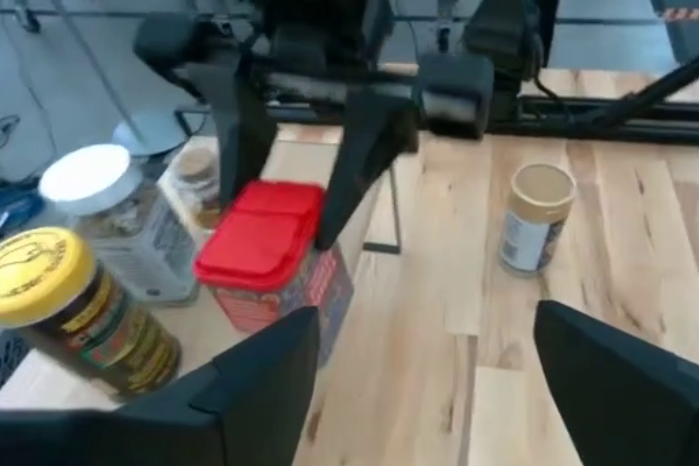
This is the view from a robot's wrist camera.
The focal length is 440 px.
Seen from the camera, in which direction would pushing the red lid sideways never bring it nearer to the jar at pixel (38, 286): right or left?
right
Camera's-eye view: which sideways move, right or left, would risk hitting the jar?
left
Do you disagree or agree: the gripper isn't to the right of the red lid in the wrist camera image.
disagree
